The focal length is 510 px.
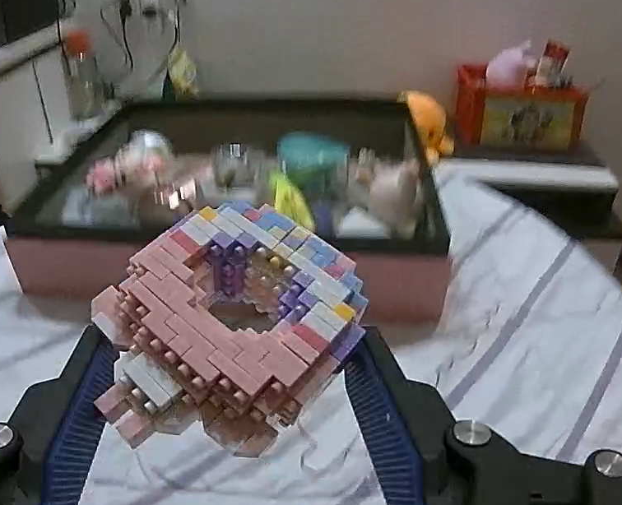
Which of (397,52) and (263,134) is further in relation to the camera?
(397,52)

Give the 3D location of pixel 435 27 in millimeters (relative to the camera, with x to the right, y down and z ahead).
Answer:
(358, -598, 1260)

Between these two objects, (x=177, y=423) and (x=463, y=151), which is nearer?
(x=177, y=423)

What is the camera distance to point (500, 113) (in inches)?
46.10

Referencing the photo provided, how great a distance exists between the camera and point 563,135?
117.8 cm

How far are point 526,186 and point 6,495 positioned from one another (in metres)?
1.180

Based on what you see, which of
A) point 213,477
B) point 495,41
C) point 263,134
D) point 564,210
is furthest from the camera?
point 495,41

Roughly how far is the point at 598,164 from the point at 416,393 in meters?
1.302

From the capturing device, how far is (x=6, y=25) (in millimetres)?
1023

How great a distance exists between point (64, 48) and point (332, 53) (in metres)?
0.760

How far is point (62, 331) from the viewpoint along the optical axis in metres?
0.285

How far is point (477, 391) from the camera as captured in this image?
0.252m

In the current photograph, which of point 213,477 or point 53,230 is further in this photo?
point 53,230

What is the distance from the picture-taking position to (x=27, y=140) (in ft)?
3.665

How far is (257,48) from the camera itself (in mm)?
1332

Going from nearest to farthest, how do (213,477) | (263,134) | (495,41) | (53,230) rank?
(213,477), (53,230), (263,134), (495,41)

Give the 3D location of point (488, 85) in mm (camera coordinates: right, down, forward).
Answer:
(451, -399, 1157)

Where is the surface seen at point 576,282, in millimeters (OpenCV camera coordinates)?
(185, 24, 317)

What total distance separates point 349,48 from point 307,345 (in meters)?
1.354

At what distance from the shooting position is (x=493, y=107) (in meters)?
1.162

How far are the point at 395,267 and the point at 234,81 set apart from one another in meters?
1.248

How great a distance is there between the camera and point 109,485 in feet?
0.671

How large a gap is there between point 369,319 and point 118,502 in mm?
173
